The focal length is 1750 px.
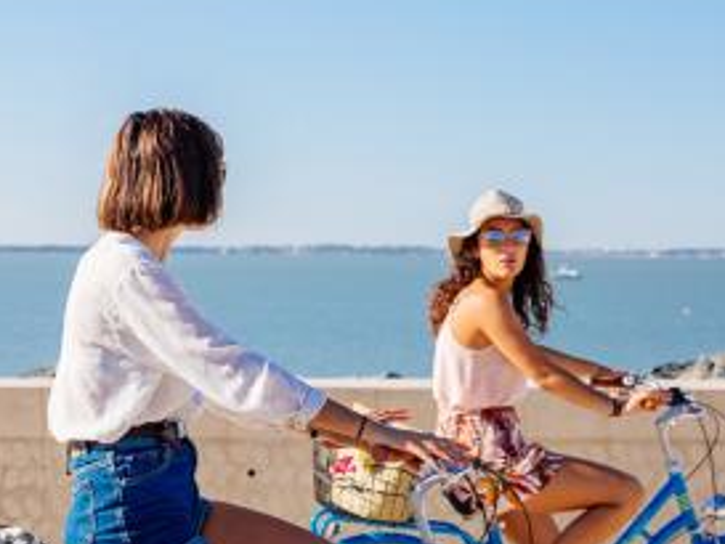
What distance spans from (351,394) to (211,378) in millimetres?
3825

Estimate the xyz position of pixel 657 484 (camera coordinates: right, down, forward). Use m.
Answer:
(1.25, 0.91, 7.58)

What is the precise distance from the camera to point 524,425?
7270 millimetres

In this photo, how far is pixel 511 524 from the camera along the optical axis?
5.28 m

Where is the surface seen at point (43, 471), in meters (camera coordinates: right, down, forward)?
(-1.30, 0.81, 7.05)

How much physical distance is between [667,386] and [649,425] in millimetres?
1966

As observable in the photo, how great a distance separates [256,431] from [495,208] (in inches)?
88.6

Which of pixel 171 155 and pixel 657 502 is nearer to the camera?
pixel 171 155

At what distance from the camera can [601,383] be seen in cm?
546

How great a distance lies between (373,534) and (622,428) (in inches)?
86.1

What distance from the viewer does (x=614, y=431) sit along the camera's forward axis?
7.35m

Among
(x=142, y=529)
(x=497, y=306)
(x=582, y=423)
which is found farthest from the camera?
(x=582, y=423)

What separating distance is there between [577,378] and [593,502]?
0.37 m

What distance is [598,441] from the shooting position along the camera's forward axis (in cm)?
735

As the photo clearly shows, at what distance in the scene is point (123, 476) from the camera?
334cm

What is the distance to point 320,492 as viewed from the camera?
4916mm

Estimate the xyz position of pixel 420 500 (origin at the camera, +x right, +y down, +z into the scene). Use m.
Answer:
(0.12, 0.48, 3.70)

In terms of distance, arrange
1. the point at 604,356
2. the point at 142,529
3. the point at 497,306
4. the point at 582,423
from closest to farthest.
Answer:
1. the point at 142,529
2. the point at 497,306
3. the point at 582,423
4. the point at 604,356

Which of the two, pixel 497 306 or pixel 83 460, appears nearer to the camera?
pixel 83 460

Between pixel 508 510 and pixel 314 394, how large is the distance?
1.95m

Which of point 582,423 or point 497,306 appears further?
point 582,423

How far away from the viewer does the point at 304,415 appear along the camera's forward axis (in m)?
3.34

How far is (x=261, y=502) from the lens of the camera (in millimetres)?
7236
